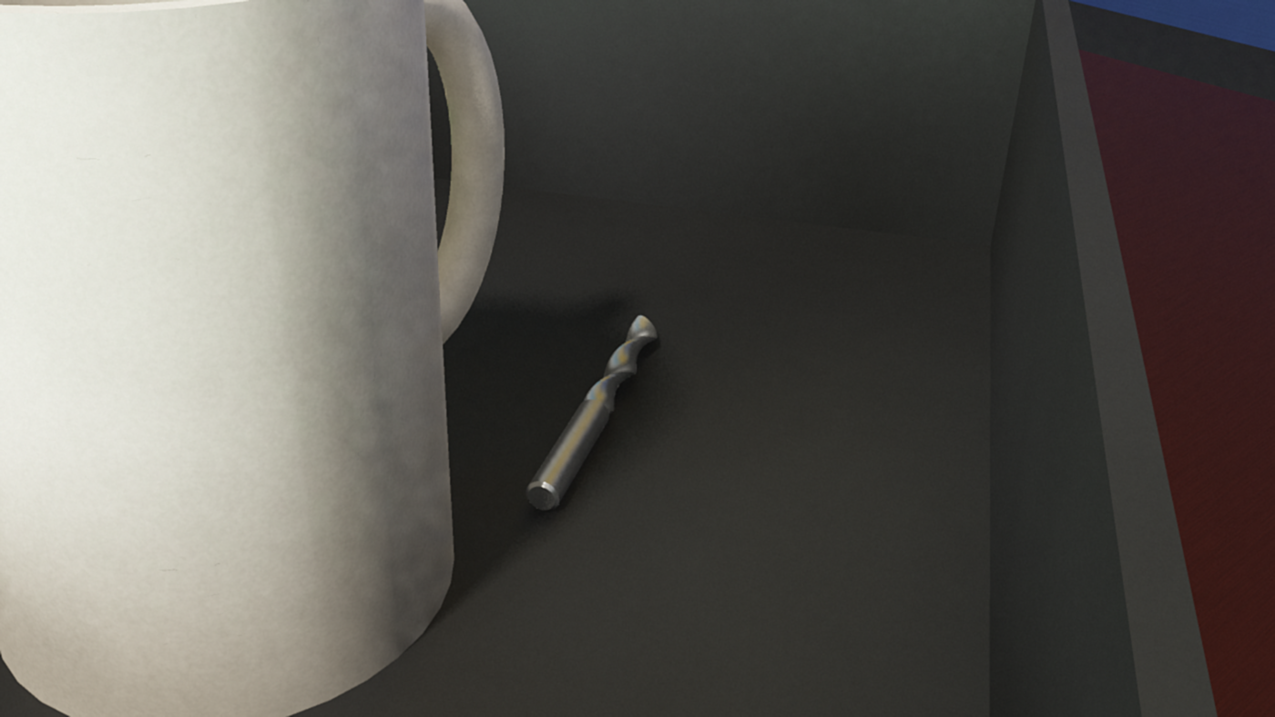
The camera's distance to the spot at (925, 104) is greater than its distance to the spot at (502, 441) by 7.6 cm.
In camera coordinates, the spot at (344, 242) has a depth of 16.6 cm.
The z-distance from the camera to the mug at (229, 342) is 16.1 cm.
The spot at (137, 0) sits 20.5 cm from the camera.
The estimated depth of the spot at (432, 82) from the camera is 36.5 cm.
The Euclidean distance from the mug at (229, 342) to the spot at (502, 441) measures 10.3 cm.
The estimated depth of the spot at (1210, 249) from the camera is 35.8 cm.
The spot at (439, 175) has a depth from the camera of 37.9 cm.
